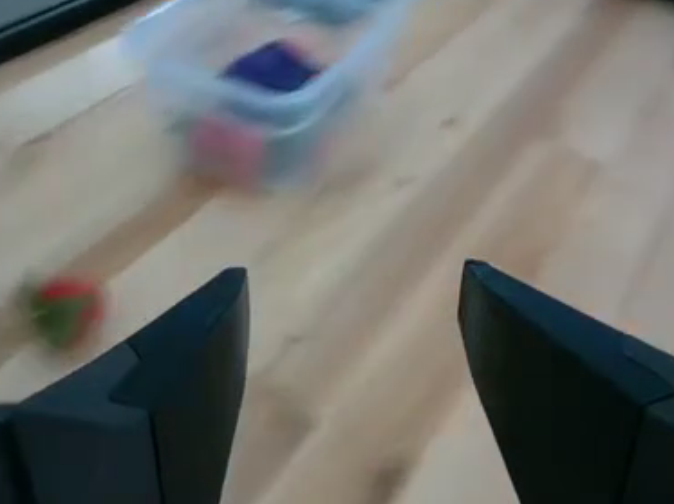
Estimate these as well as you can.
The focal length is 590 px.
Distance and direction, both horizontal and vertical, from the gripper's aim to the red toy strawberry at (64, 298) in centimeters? Left 11.9 cm, then down 8.6 cm.
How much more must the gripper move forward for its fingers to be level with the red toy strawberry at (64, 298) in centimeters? ~14.1 cm.
